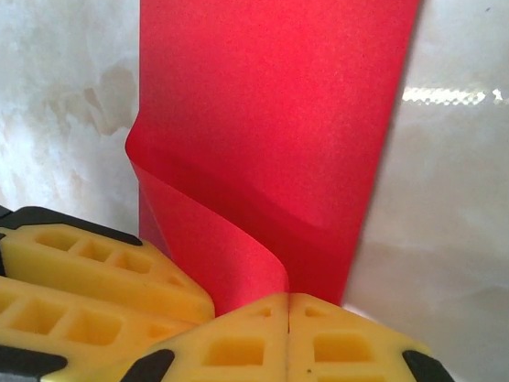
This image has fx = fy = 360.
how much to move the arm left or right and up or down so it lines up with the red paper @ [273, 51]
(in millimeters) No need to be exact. left 5 mm; up 61 mm
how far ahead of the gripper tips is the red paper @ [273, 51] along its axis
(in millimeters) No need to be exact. 30 mm
